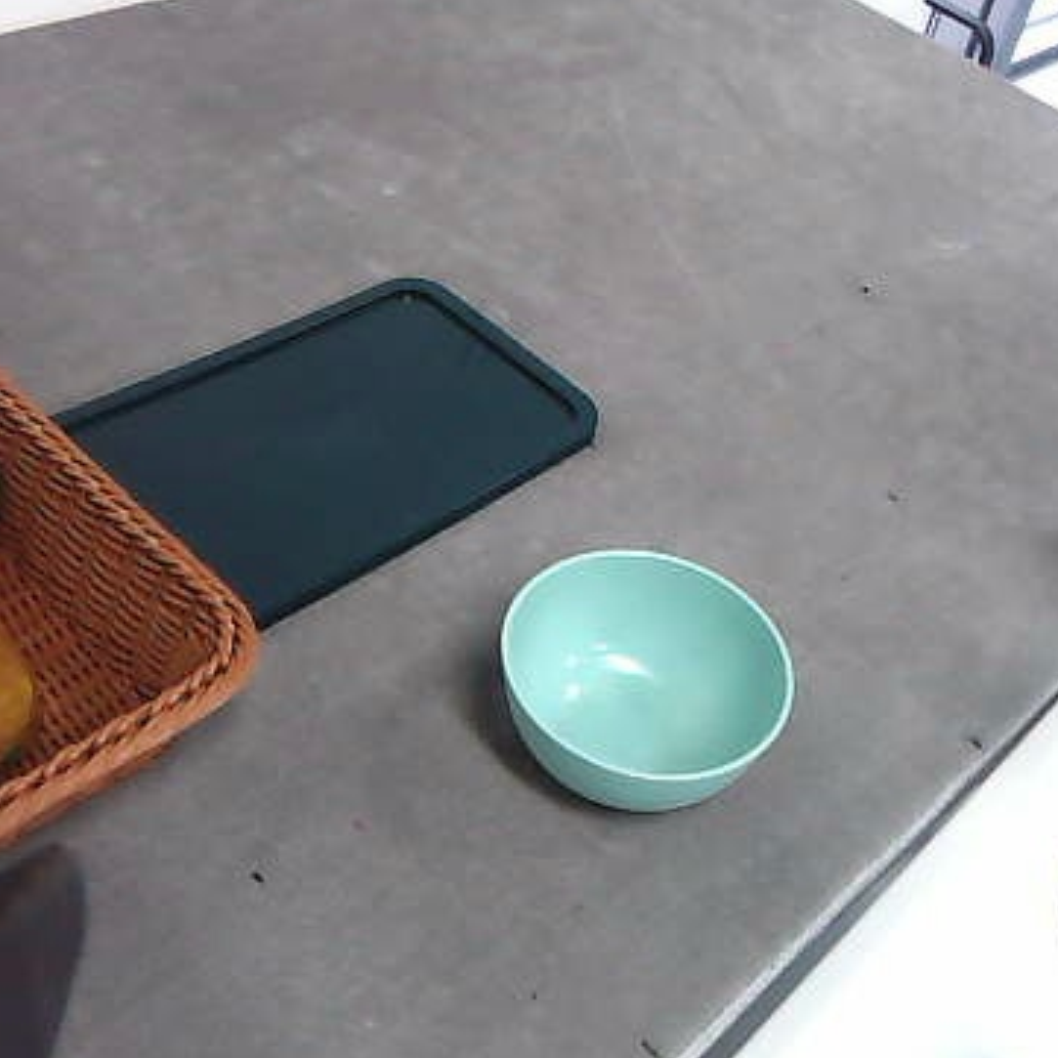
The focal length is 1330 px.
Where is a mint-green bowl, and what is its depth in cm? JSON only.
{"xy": [649, 669], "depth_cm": 59.5}
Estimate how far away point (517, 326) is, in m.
0.774
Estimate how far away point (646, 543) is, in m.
0.667
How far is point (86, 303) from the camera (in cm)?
72.2
